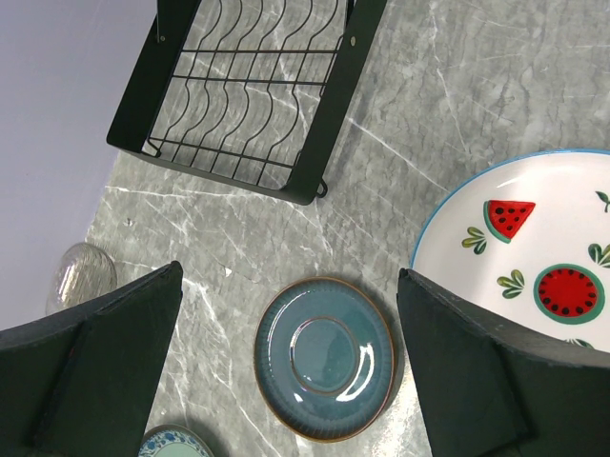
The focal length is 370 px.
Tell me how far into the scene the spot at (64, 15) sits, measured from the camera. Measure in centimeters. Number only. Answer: 47.0
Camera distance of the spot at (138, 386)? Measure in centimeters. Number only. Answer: 11.2
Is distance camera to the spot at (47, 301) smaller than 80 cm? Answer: yes
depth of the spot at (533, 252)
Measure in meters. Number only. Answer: 0.275
